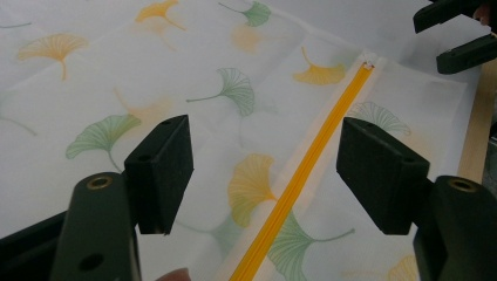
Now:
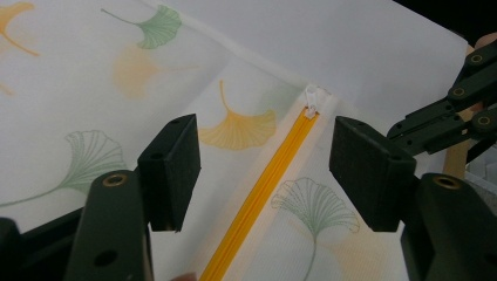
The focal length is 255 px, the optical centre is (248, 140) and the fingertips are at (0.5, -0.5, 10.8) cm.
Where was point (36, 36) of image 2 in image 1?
[183, 19]
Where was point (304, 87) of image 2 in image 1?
[362, 51]
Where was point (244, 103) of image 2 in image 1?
[320, 60]
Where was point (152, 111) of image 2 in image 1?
[262, 62]
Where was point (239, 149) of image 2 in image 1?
[322, 84]
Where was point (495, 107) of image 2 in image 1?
out of view
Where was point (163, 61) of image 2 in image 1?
[263, 34]
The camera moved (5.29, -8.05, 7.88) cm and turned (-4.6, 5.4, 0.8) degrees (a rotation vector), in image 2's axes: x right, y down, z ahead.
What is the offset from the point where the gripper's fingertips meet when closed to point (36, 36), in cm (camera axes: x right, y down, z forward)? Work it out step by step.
In image 1: (183, 19)
Lens distortion: small
With the camera's turn undone = (183, 19) rotated by (4.6, -5.4, -0.8) degrees = (151, -10)
Shift in x = 151 - 36 = 115 px
Pixels from centre = 151 - 248 = -97 px
Depth = (focal length * move right - pixels from centre * move ahead) / shift = (255 * 5.29 - (-97) * 7.88) / 115 = (1348.95 - (-764.36)) / 115 = 2113.31 / 115 = 18.4 cm
Right of the camera = (x - centre x) * depth / focal length = (36 - 248) * 18.4 / 255 = -15.3 cm
Down from the camera = (y - centre y) * depth / focal length = (36 - 140) * 18.4 / 255 = -7.5 cm
Offset = (right, down, depth) - fingertips = (-15.3, -7.5, 18.4) - (0.5, -0.5, 10.8) = (-15.8, -7.0, 7.6) cm
Would the fingertips close on that exact spot? no
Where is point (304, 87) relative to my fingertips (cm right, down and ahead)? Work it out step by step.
In image 1: (362, 51)
Lens distortion: small
With the camera's turn undone = (362, 51) rotated by (4.6, -5.4, -0.8) degrees = (336, 30)
Shift in y = 30 - 87 = -57 px
Pixels from centre = 30 - 140 = -110 px
Depth = (focal length * move down - pixels from centre * move ahead) / shift = (255 * (-8.05) - (-110) * 7.88) / (-57) = (-2052.75 - (-866.8)) / (-57) = -1185.95 / (-57) = 20.8 cm
Right of the camera = (x - centre x) * depth / focal length = (304 - 248) * 20.8 / 255 = 4.6 cm
Down from the camera = (y - centre y) * depth / focal length = (87 - 140) * 20.8 / 255 = -4.3 cm
Offset = (right, down, depth) - fingertips = (4.6, -4.3, 20.8) - (0.5, -0.5, 10.8) = (4.1, -3.8, 10.0) cm
Would the fingertips close on that exact spot? no
